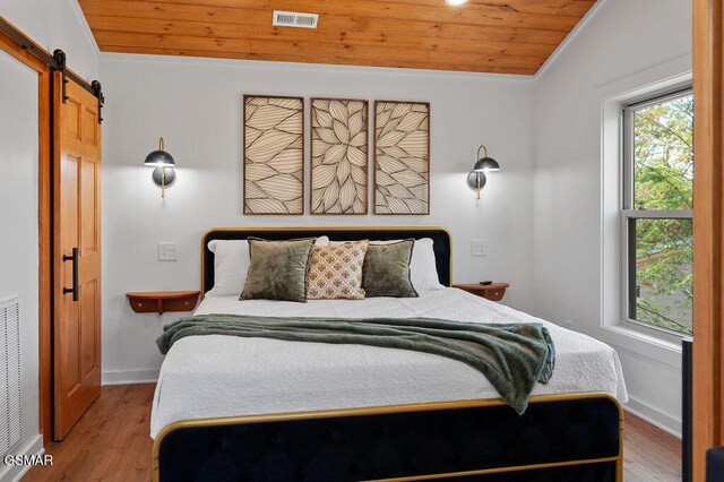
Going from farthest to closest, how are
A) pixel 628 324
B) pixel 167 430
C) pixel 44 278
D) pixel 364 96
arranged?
pixel 364 96
pixel 628 324
pixel 44 278
pixel 167 430

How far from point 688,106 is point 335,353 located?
2592 millimetres

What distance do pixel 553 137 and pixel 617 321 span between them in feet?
5.08

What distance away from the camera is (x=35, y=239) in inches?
104

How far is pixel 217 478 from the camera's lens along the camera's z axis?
74.9 inches

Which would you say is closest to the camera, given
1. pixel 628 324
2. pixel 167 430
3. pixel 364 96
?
pixel 167 430

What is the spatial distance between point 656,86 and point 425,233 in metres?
1.91

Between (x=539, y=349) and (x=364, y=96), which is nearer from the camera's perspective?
(x=539, y=349)

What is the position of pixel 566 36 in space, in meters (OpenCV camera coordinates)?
(1.56, -1.56, 3.89)

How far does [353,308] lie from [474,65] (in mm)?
2401

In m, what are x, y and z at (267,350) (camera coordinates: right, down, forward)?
(-0.39, 0.45, 2.11)

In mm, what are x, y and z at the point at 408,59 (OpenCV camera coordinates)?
(374, -1445, 4047)

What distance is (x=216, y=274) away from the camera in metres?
3.67

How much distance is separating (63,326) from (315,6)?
2530mm

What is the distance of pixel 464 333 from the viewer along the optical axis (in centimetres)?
226

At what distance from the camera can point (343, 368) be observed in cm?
201

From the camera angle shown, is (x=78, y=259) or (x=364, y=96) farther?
(x=364, y=96)

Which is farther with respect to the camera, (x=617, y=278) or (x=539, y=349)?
(x=617, y=278)

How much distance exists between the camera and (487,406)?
2.09 metres

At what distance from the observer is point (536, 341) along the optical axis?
7.24 ft

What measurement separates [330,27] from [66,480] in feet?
10.3

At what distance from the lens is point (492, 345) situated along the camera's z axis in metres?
2.13

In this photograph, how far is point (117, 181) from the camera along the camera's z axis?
12.4 feet
